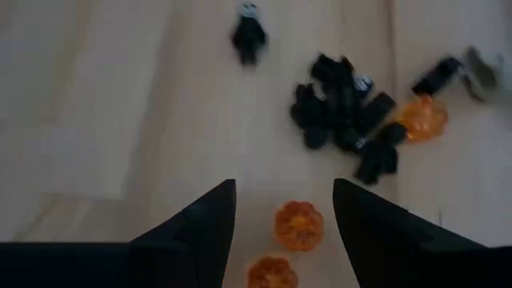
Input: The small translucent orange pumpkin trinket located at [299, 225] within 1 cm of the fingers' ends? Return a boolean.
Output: False
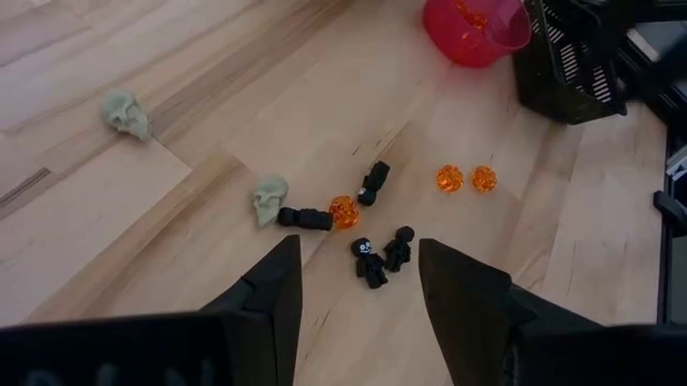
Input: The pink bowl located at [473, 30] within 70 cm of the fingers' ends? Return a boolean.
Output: True
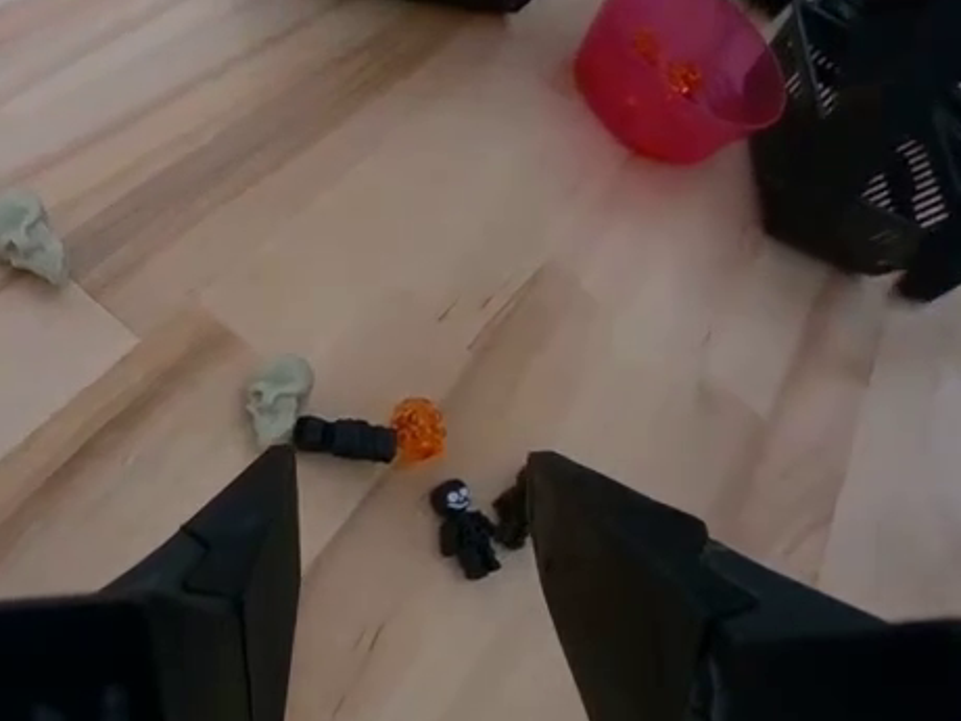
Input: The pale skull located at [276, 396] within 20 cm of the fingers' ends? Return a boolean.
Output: True
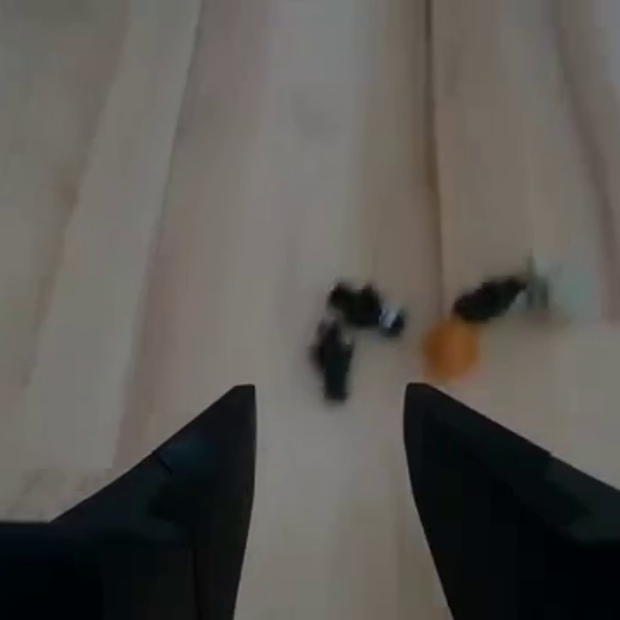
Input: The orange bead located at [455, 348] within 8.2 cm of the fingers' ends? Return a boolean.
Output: False
